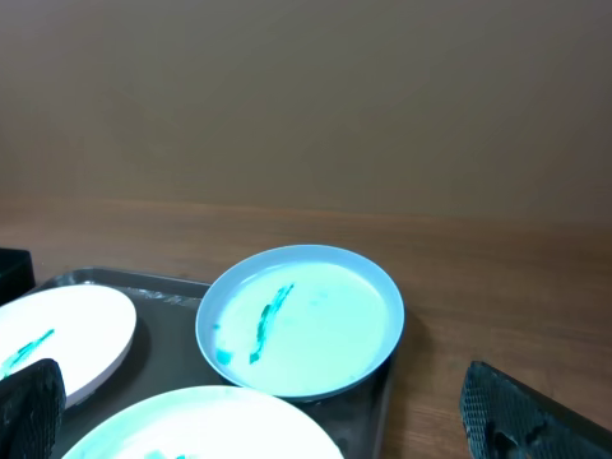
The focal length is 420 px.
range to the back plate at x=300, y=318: 0.386m.
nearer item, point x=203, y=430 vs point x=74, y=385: Point x=203, y=430.
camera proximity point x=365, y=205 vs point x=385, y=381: Point x=385, y=381.
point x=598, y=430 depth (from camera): 0.068m.
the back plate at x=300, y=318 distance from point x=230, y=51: 0.400m.
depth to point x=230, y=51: 0.578m.
